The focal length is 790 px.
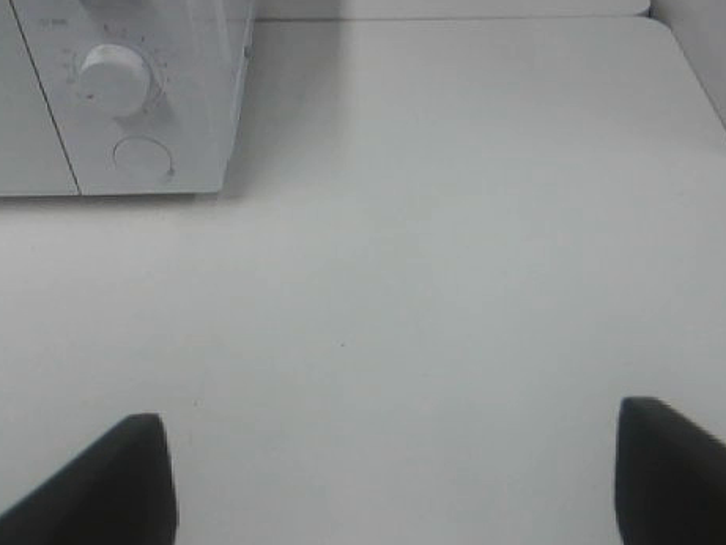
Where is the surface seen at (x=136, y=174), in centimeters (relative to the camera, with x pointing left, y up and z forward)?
(14.6, 6.3, 51.0)

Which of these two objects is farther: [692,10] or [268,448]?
[692,10]

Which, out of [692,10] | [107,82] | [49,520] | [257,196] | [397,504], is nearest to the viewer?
[49,520]

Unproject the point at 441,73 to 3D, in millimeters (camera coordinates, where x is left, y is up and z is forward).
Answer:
(-65, 164, 643)

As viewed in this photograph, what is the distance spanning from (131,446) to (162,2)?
372 millimetres

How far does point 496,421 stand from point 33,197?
33.4cm

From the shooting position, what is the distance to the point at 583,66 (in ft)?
2.146

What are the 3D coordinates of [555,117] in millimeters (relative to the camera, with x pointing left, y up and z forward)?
(-149, 120, 605)

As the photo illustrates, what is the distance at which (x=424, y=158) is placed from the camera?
0.566 meters

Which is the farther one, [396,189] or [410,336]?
[396,189]

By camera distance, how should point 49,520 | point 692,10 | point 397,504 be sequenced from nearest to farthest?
point 49,520 → point 397,504 → point 692,10

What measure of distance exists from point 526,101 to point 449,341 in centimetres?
25.6

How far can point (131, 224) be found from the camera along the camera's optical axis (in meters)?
0.510

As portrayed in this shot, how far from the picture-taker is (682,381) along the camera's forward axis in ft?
1.419

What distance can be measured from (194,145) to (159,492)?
0.401 meters

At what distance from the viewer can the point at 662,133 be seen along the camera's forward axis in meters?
0.593

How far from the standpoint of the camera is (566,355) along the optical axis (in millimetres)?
444

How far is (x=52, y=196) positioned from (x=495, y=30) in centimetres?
39.6

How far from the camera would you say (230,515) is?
372 mm

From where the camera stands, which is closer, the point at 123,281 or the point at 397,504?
the point at 397,504

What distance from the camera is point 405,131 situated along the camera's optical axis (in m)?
0.587

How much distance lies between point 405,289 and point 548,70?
0.914 feet

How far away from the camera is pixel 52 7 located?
1.404 feet
